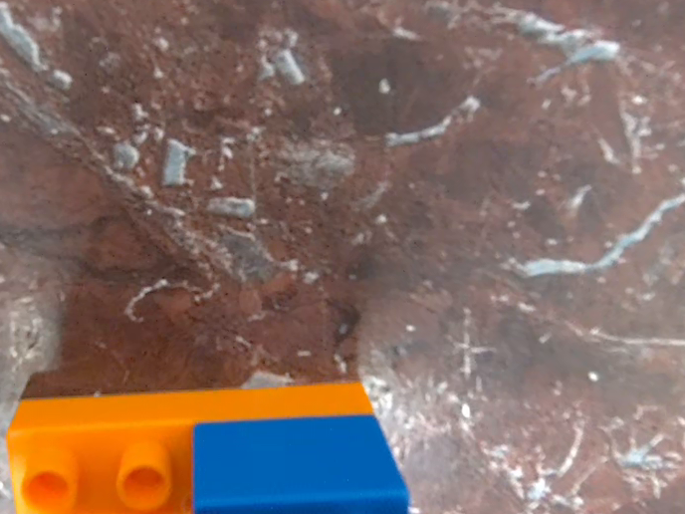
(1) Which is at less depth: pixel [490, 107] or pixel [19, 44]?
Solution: pixel [19, 44]
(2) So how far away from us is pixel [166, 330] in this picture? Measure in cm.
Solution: 11.8
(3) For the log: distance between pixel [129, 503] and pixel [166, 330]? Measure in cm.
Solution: 2.8
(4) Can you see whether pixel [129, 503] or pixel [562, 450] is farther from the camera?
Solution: pixel [562, 450]
